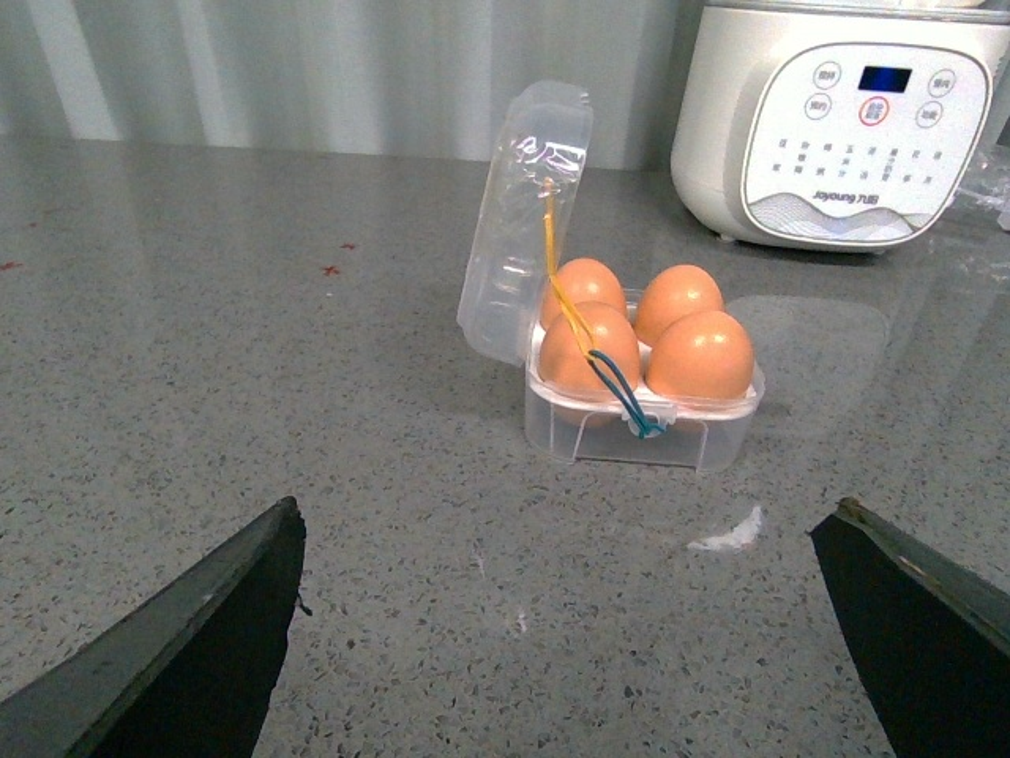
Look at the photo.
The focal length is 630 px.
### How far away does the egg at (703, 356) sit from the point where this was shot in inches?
roughly 9.6 inches

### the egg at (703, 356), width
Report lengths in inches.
roughly 1.6 inches

